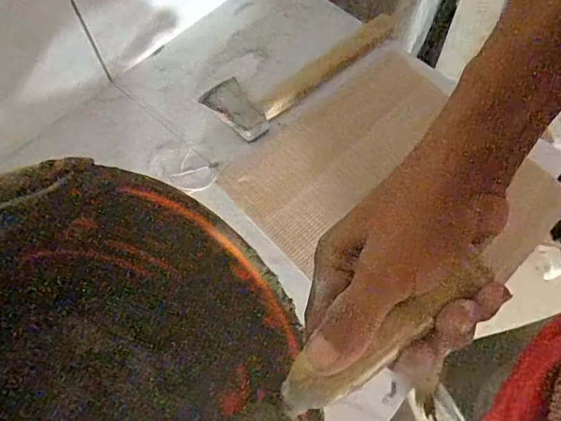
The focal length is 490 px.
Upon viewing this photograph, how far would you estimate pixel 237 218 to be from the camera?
54.8 centimetres

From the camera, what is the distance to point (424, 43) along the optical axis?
1.580 m

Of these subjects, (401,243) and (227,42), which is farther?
(227,42)

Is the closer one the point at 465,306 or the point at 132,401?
the point at 465,306

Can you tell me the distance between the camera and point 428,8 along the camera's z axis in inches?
57.67

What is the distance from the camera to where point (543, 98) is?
239 millimetres

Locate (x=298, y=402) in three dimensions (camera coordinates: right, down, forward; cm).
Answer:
(1.0, 10.1, 26.6)

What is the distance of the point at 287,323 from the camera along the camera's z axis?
1.336 ft

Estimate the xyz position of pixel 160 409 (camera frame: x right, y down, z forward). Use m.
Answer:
(-0.075, 0.126, 0.327)

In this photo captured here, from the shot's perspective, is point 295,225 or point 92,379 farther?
point 295,225

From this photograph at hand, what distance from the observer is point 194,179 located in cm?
57.3

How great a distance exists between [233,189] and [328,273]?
31.6 cm

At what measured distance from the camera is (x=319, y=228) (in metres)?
0.528

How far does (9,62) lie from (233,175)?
0.831 ft

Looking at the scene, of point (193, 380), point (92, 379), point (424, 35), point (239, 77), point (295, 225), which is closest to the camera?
point (92, 379)

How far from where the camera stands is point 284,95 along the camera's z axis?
0.597 metres

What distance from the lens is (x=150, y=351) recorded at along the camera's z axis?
347 millimetres

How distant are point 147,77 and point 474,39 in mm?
1236

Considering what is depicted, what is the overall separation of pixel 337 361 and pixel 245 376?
0.151m

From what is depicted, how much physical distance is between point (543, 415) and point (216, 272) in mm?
280

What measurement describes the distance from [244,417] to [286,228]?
0.222 meters

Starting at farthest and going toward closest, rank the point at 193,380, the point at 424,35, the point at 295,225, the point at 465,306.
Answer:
the point at 424,35 → the point at 295,225 → the point at 193,380 → the point at 465,306

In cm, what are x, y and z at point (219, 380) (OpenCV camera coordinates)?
(-4.2, 12.0, 35.9)
